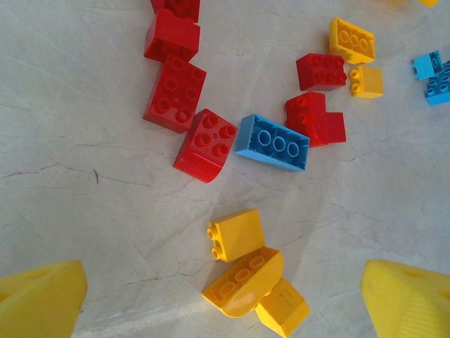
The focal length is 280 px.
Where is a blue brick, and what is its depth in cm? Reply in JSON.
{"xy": [427, 66], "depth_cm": 37.7}
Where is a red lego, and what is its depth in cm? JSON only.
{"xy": [205, 148], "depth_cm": 20.6}
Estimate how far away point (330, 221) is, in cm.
29.0
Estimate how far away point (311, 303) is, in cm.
26.9
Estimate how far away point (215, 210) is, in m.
0.226
